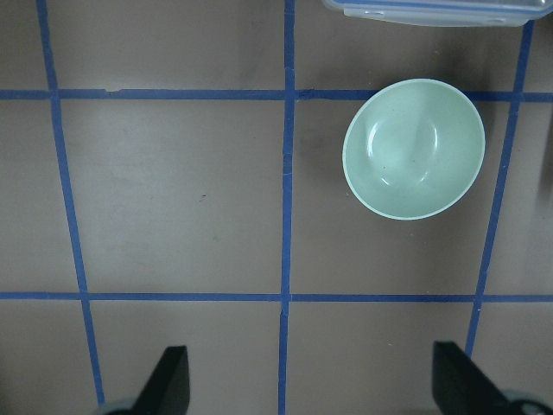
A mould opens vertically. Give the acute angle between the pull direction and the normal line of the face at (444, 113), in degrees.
~63 deg

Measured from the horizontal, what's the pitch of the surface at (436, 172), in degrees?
~53 deg

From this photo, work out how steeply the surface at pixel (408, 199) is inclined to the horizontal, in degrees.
~67 deg

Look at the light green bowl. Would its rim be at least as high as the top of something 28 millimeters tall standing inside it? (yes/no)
Yes

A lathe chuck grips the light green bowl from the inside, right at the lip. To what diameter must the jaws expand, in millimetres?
~127 millimeters

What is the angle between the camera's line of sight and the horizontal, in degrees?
~72 deg

